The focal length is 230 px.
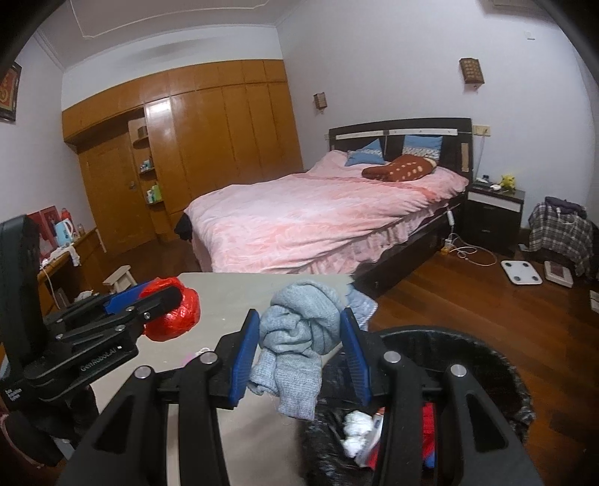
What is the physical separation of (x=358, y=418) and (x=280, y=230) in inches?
28.81

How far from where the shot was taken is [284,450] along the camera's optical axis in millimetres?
216

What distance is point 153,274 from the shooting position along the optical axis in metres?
2.09

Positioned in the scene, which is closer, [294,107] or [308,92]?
[308,92]

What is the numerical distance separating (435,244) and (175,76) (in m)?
3.74

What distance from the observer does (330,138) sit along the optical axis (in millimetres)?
2881

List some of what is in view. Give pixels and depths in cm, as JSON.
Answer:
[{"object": "wooden wardrobe", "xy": [210, 149], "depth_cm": 287.5}, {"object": "bundled grey knitted sock", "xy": [295, 336], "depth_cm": 11.2}, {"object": "dark liner", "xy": [486, 347], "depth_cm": 26.9}]

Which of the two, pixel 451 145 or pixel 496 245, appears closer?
pixel 496 245

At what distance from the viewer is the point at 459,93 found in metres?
1.26

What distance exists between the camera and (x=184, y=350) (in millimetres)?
408

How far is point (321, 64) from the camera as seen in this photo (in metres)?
2.40

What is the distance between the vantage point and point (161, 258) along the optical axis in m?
2.45

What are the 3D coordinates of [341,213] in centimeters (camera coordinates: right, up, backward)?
(18.6, 18.6, -101.1)

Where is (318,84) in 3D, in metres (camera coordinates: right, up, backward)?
(0.258, 2.457, -2.631)

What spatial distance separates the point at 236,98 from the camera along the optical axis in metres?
2.79

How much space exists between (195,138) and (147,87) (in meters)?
1.17

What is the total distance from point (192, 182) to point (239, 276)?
2.83 meters

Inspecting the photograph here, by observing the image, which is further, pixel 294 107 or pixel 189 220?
pixel 294 107
